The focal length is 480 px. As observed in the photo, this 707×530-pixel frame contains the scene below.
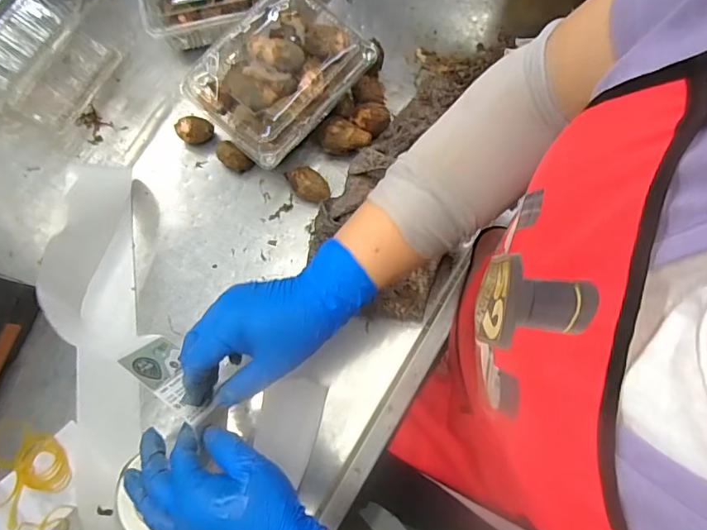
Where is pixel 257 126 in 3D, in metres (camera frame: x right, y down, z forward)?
(-0.098, -0.142, 0.486)

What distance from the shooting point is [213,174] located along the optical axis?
1.837 feet

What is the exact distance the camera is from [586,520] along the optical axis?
0.207m

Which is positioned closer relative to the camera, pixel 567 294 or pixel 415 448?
pixel 567 294

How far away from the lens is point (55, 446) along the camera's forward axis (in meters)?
0.488

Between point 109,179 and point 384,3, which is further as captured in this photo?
point 384,3

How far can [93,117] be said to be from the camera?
57.3cm

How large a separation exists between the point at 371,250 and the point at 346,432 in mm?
227

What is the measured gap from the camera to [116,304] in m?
0.519

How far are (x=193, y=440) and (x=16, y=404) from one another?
25.7cm

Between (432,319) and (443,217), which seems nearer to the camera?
(443,217)

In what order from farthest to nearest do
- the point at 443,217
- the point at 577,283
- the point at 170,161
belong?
the point at 170,161, the point at 443,217, the point at 577,283

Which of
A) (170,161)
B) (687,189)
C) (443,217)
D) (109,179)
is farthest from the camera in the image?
(170,161)

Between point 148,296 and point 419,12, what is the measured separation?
0.484m

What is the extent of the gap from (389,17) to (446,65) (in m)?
0.102

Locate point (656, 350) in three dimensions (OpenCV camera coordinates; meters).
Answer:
(0.121, 0.034, 0.196)

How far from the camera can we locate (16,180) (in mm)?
551

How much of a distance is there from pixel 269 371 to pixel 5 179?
43.0 cm

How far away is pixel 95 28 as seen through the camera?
57.9 cm

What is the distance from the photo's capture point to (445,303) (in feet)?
1.702

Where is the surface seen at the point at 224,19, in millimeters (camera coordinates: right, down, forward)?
(-149, -285, 549)

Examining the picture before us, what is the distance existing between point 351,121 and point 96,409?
410mm

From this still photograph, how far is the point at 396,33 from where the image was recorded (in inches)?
23.79
